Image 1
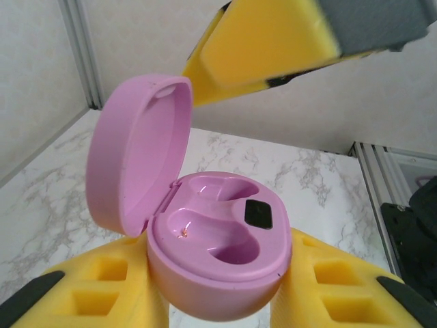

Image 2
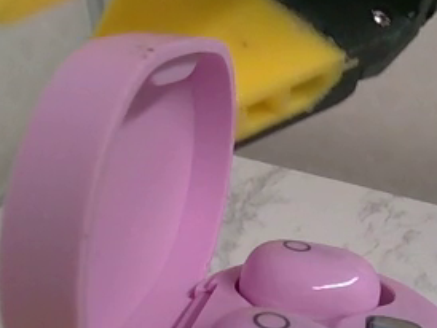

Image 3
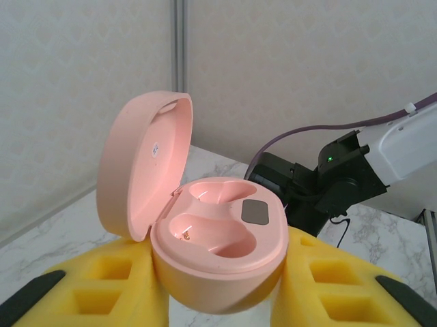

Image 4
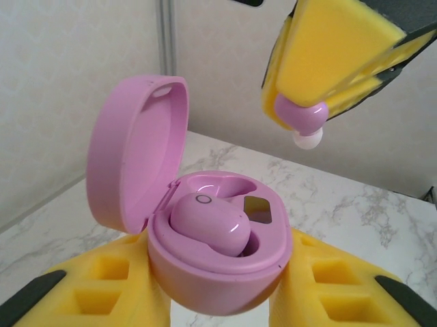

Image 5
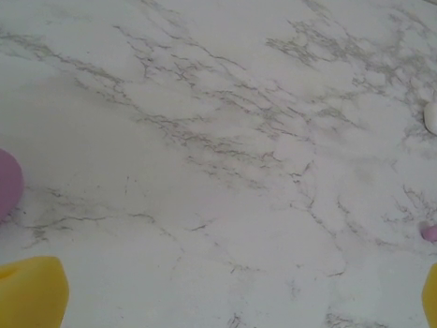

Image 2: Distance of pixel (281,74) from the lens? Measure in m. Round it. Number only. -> 0.14
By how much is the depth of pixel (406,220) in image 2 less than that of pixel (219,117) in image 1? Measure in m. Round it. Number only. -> 0.12
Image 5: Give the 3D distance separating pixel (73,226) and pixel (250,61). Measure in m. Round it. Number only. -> 0.23
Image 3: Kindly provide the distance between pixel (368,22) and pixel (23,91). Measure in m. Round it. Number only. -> 0.67
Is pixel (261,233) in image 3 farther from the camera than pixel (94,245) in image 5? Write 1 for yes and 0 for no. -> 0
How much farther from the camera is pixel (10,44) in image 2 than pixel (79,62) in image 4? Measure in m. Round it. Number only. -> 0.17
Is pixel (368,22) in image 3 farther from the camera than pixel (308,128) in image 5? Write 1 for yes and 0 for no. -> 1
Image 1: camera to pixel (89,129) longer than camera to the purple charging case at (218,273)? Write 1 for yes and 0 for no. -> 1
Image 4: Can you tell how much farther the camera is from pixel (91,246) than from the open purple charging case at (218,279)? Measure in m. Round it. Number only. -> 0.39
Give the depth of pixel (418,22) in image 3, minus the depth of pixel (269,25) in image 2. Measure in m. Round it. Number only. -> 0.37
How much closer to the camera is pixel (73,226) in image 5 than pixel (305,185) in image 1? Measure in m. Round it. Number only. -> 0.32
